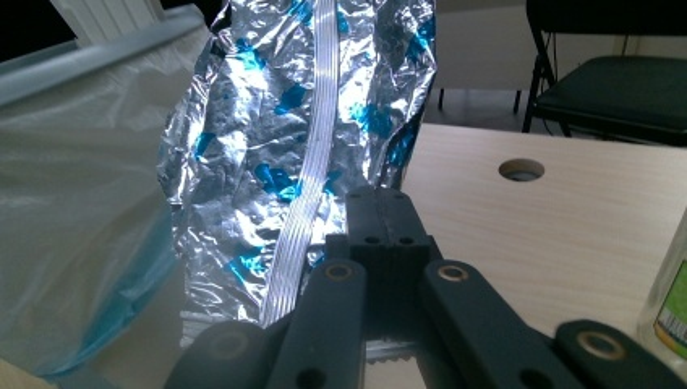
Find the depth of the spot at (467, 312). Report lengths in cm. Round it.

6 cm.

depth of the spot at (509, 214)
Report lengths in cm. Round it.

36 cm.

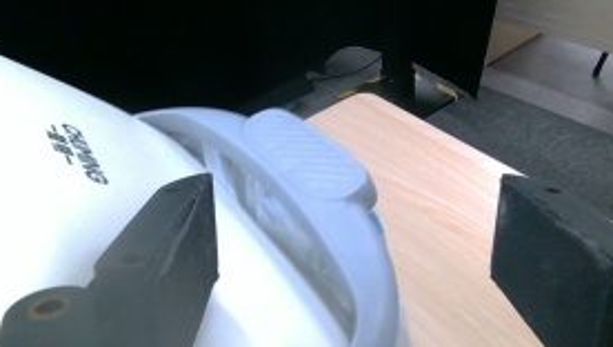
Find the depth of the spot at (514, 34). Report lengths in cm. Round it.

202 cm.

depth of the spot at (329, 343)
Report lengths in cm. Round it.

12 cm.

